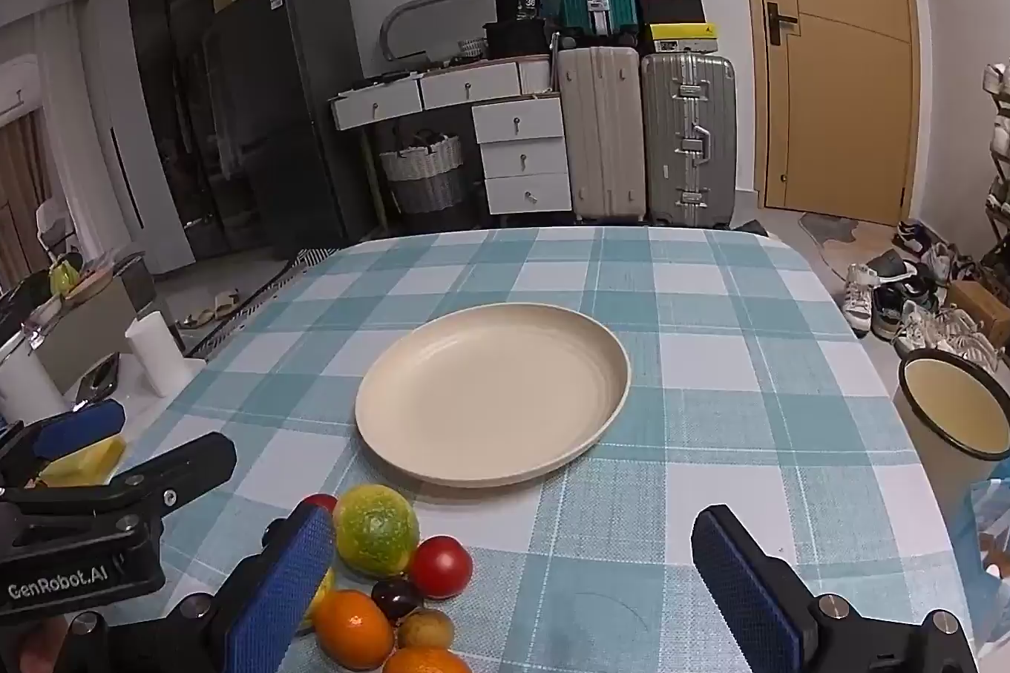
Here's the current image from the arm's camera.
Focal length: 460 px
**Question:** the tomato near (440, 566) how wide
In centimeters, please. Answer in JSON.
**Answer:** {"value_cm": 3.4}

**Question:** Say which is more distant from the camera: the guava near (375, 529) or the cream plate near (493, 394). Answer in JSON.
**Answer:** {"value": "cream plate"}

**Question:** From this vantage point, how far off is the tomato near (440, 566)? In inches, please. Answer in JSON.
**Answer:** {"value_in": 8.7}

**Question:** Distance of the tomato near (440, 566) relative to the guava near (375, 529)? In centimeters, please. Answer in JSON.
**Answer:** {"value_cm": 3.9}

